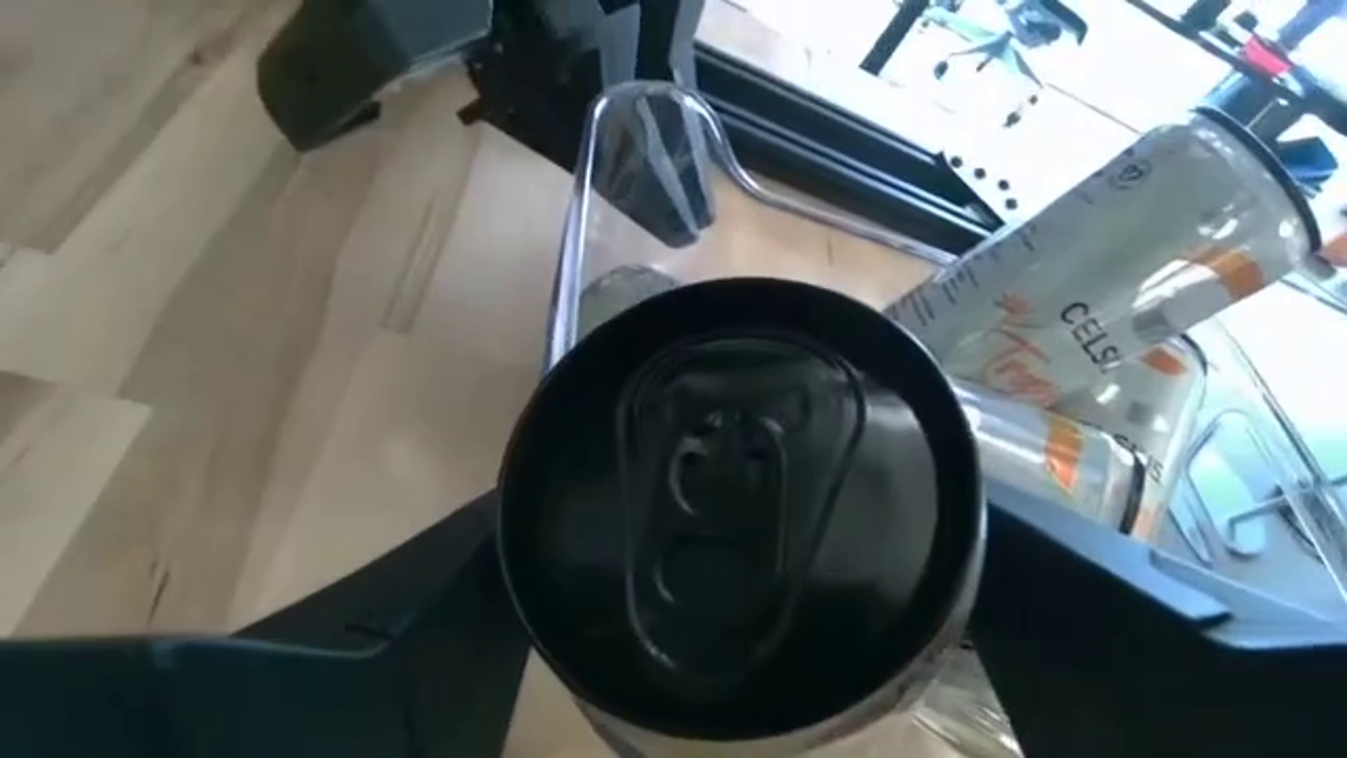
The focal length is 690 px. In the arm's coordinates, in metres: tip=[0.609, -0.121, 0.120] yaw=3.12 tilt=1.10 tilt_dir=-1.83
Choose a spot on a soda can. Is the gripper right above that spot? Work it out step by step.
Soda can: pixel (741, 506)
Going straight down, the gripper lands at: (752, 495)
Offset right in the picture ≈ -0.014 m
Offset up in the picture ≈ -0.016 m
Picture right, in the arm's axes = (cos(yaw), sin(yaw)) = (cos(3.12), sin(3.12)) = (-1.000, 0.022)
Picture up, in the arm's axes = (-sin(yaw), cos(yaw)) = (-0.022, -1.000)
Move = offset right × picture right + offset up × picture up = -0.014 × (-1.000, 0.022) + (-0.016) × (-0.022, -1.000) = (0.014, 0.016) m
Target = tip + move = (0.609, -0.121) + (0.014, 0.016) = (0.623, -0.105) m
Length of the move = √(0.014² + 0.016²) = 0.021 m
Lined up (within 0.02 m)? 0.021 ≥ 0.02, so no
